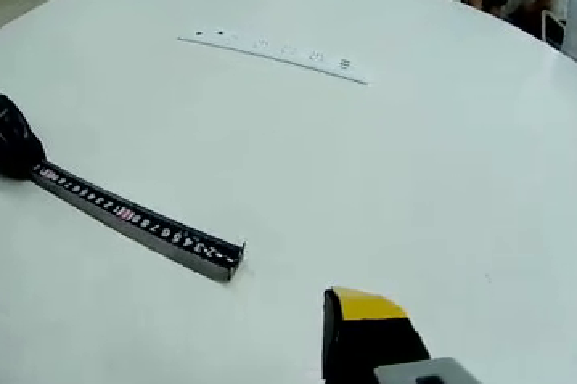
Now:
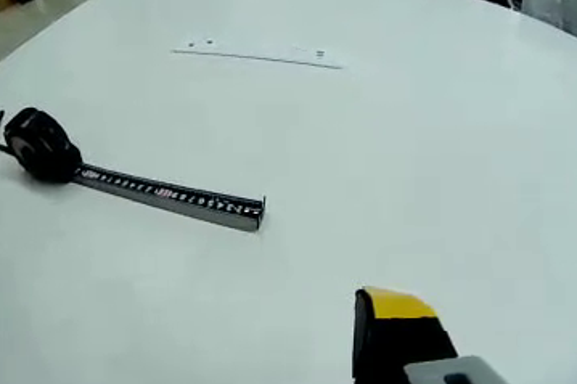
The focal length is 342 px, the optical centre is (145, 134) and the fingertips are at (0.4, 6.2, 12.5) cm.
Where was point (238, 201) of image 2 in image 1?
[211, 241]
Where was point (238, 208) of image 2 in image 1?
[209, 250]
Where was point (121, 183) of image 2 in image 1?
[79, 192]
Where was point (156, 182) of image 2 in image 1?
[118, 198]
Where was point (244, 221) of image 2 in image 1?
[214, 268]
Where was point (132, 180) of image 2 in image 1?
[92, 190]
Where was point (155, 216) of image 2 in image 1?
[111, 236]
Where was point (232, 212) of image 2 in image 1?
[200, 255]
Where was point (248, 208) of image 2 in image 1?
[221, 252]
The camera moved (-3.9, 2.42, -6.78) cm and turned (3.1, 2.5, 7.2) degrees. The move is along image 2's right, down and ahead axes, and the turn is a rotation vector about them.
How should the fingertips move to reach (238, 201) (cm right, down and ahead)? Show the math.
In image 1: (211, 241)
Lens distortion: small
Corrected for the turn = (211, 241) rotated by (-3.1, -2.5, -7.2) degrees = (211, 252)
Shift in y = 252 - 201 = 51 px
Pixels from centre = 252 - 134 = 118 px
Depth = (focal length * move down - pixels from centre * move ahead) / shift = (342 * 2.42 - 118 * (-6.78)) / 51 = (827.64 - (-800.04)) / 51 = 1627.68 / 51 = 31.9 cm
Right of the camera: about 9.1 cm
Down from the camera: about 6.6 cm
From the fingertips = (right, down, depth) - fingertips = (9.1, 6.6, 31.9) - (0.4, 6.2, 12.5) = (8.7, 0.4, 19.4) cm
If I closed now, would that point be between the fingertips? no
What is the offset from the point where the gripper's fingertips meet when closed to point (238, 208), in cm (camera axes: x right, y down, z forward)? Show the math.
In image 1: (209, 250)
Lens distortion: small
Corrected for the turn = (209, 250) rotated by (-3.1, -2.5, -7.2) degrees = (210, 262)
Shift in y = 262 - 208 = 54 px
Pixels from centre = 262 - 134 = 128 px
Depth = (focal length * move down - pixels from centre * move ahead) / shift = (342 * 2.42 - 128 * (-6.78)) / 54 = (827.64 - (-867.84)) / 54 = 1695.48 / 54 = 31.4 cm
Right of the camera: about 9.0 cm
Down from the camera: about 7.1 cm
From the fingertips = (right, down, depth) - fingertips = (9.0, 7.1, 31.4) - (0.4, 6.2, 12.5) = (8.6, 0.9, 18.9) cm
If I closed now, would that point be between the fingertips? no
